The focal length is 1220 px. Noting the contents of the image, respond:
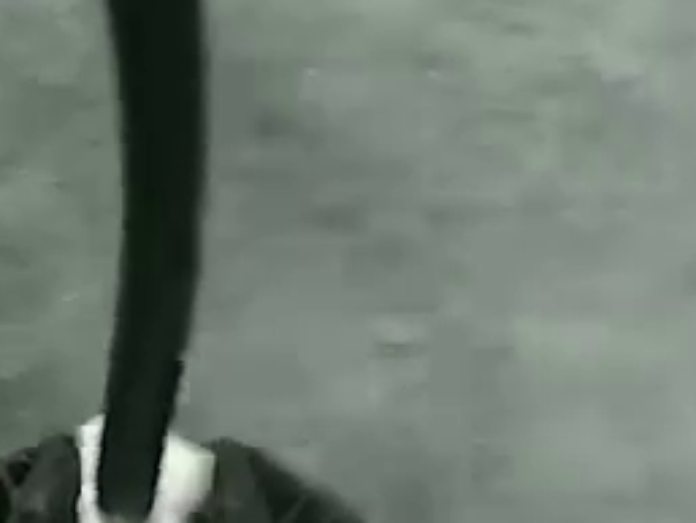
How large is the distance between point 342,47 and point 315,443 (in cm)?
5.2

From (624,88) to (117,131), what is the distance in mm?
67

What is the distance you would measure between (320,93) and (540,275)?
0.037 m

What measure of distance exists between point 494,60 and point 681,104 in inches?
0.97

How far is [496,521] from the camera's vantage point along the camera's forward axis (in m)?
0.161

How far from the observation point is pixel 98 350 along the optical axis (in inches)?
6.21

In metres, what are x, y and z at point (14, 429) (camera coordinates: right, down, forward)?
(-0.043, 0.022, 0.156)

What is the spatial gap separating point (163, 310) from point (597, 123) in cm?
7.9

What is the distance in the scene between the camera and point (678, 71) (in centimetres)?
16.6

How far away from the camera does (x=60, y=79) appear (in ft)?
0.524

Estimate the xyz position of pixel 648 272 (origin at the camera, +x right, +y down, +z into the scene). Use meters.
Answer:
(0.038, 0.001, 0.164)

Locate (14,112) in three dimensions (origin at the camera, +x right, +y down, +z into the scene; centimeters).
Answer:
(-4.4, -2.0, 15.9)

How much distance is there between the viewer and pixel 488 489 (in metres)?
0.161

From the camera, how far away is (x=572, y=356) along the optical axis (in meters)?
0.163

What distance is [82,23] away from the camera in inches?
6.32

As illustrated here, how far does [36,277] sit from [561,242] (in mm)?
69

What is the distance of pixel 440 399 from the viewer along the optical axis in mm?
161

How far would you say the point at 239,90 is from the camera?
0.529 feet
